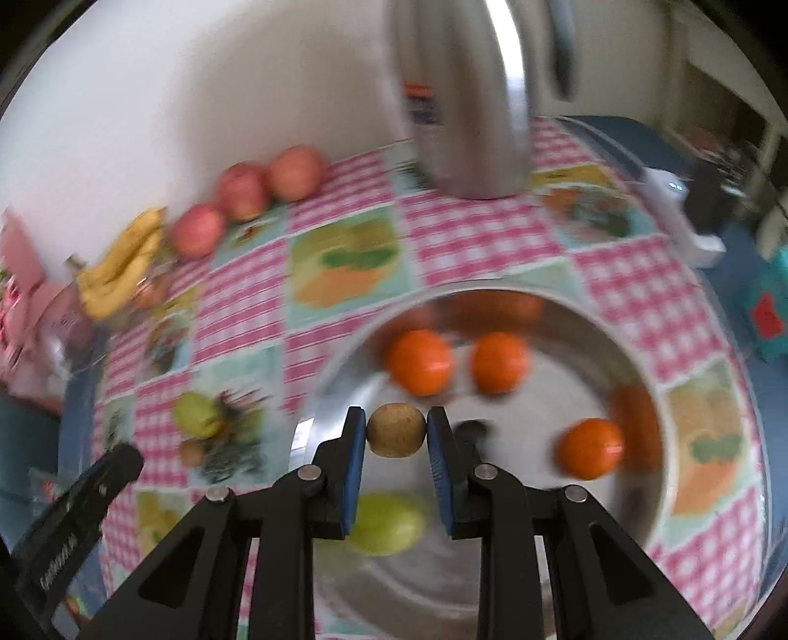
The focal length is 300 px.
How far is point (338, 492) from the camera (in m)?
0.07
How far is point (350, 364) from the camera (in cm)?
18.9
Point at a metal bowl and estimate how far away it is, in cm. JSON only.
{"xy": [567, 320], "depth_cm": 16.8}
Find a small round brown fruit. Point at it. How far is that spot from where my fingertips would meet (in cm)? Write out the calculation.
Where the fingertips would meet: at (395, 421), depth ≈ 12.9 cm
Small round brown fruit: at (397, 431), depth ≈ 11.8 cm
Ahead = object depth - fingertip depth = 11.8 - 12.9 = -1.1 cm
Right of the fingertips ≈ 0.1 cm
Down from the fingertips ≈ 0.1 cm
Straight-line distance = sqrt(ahead^2 + right^2 + down^2) = sqrt((-1.1)^2 + 0.1^2 + 0.1^2) = 1.1 cm
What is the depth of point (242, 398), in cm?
23.3
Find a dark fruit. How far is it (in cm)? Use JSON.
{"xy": [471, 429], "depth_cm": 16.0}
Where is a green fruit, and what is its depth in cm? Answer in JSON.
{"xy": [387, 525], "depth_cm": 13.7}
